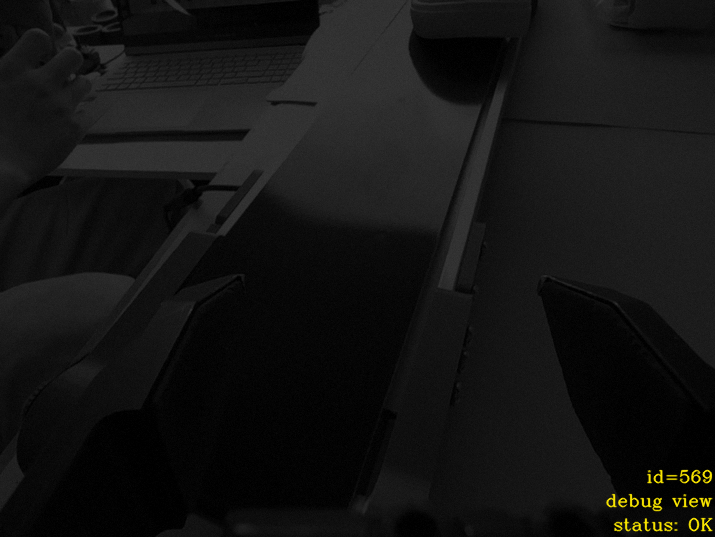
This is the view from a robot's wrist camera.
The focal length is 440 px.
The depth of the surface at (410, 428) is 4in.
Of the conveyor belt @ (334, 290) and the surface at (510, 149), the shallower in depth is the conveyor belt @ (334, 290).
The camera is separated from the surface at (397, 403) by 5in.
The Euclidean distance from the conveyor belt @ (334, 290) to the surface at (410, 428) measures 2in.
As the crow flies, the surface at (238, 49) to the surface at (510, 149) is 18in.
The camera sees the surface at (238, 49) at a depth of 24in.
